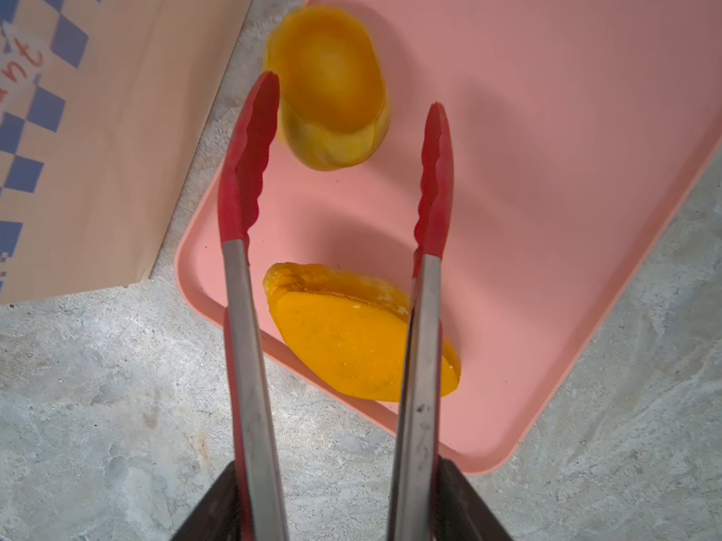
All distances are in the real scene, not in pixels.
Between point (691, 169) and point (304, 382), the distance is 30 centimetres.
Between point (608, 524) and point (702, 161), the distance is 26 centimetres.
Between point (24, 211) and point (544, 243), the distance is 28 centimetres.
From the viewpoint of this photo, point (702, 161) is 24 centimetres away.
